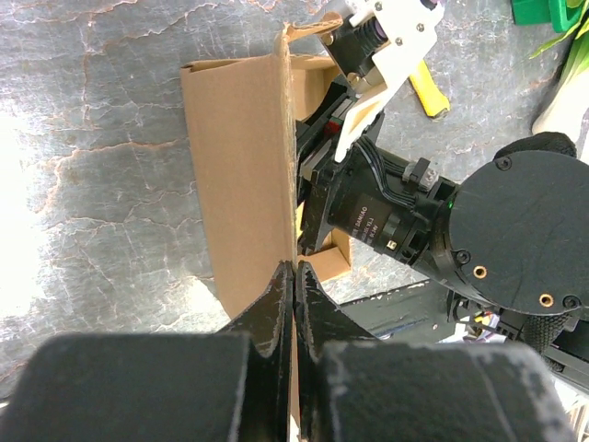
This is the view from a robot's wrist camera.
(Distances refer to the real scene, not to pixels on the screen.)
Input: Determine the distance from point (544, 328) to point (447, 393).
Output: Straight line: 7.5 in.
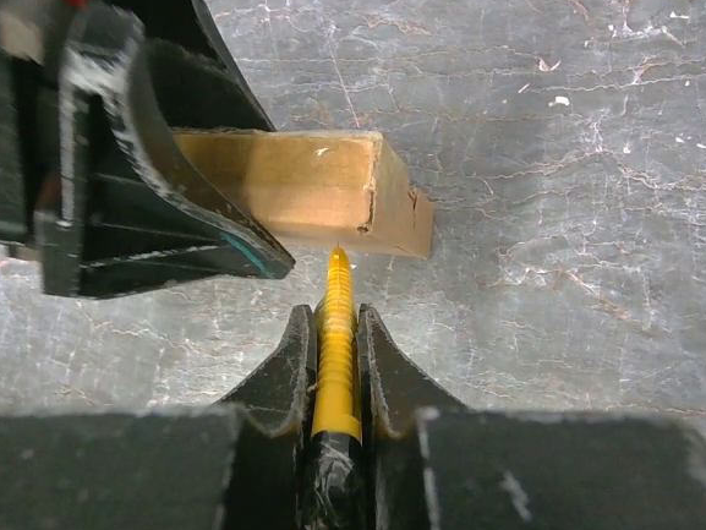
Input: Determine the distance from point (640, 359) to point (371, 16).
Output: Straight line: 10.5 in.
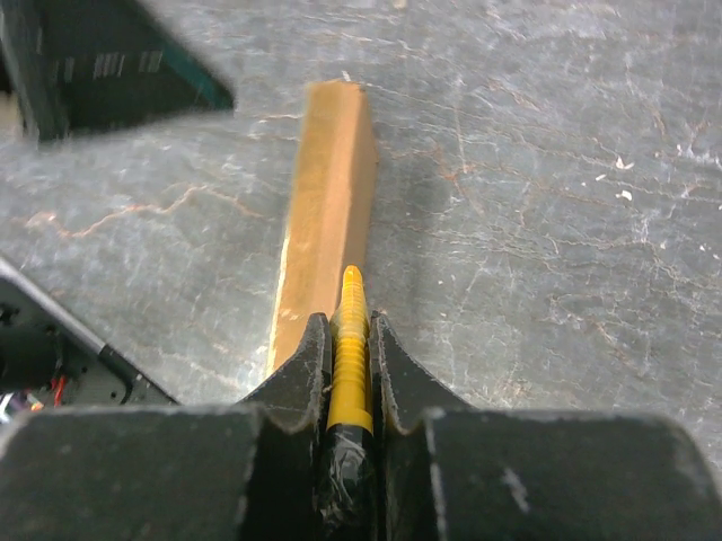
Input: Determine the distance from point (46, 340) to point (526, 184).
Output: Straight line: 17.6 in.
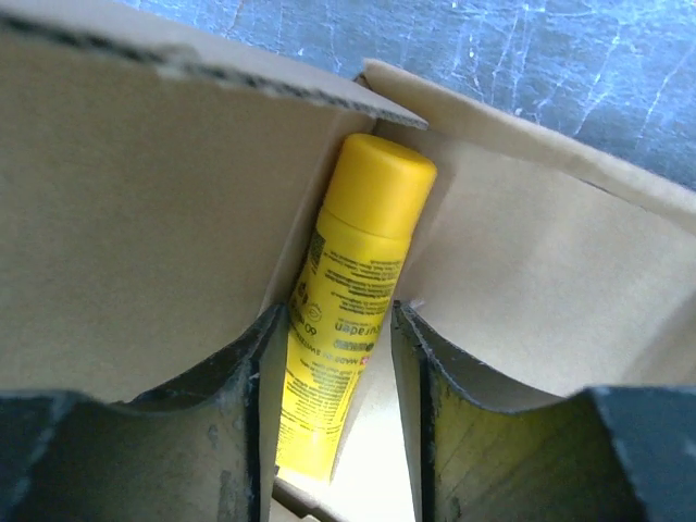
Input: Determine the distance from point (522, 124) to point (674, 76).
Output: Straight line: 1.5 in.
